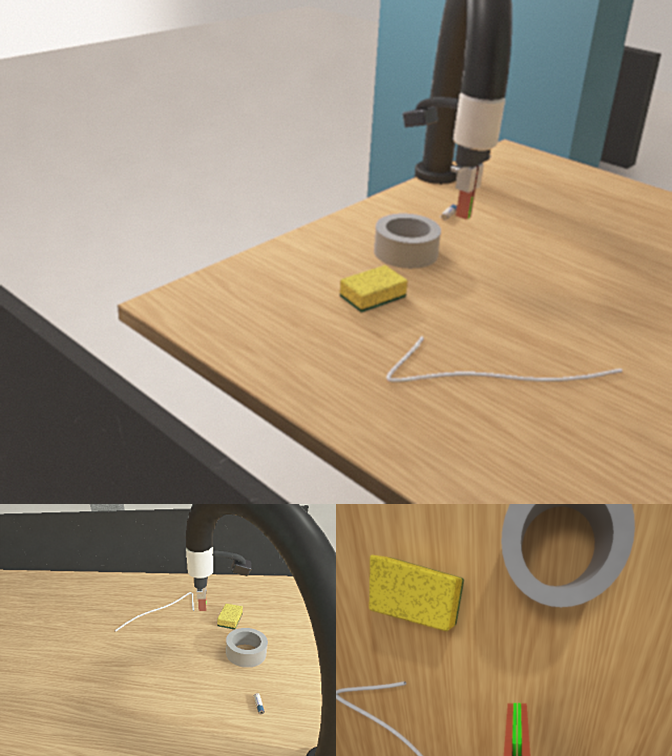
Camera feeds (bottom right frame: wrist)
Is the roll of tape less than 40 cm away from the gripper tips or not?

yes

How far should the fingers shift up or down, in the wrist frame, to be in line with the sponge?

About 7.5 cm up.

Horizontal alignment with the sponge requires moving which way, left or right?

Left, that's it.

The sponge: how far in front of the fingers, along the direction the hand points?

The sponge is 9.5 cm ahead.

